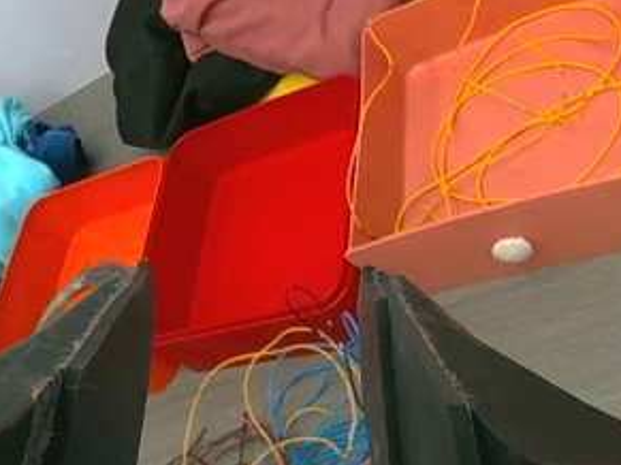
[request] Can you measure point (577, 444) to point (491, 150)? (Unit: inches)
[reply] Around 19.3 in
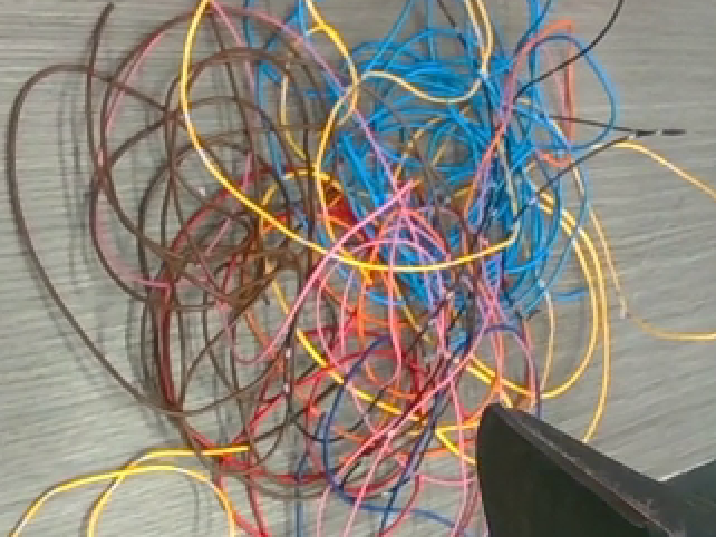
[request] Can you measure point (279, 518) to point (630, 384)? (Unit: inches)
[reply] Around 8.8 in
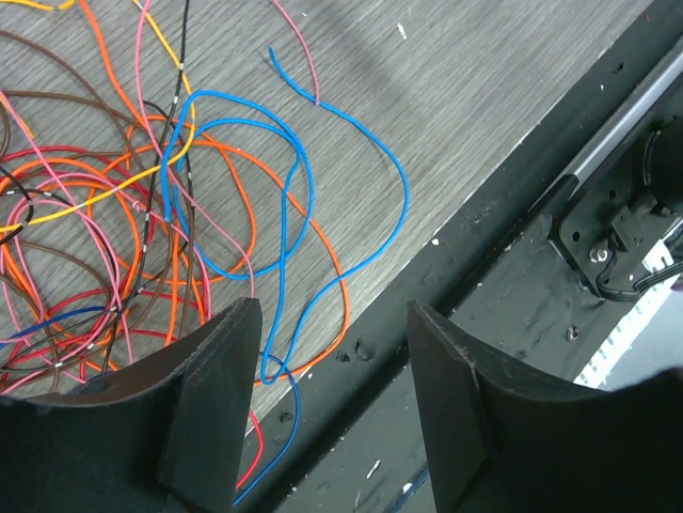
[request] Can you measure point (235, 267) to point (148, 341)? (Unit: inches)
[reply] Around 2.1 in
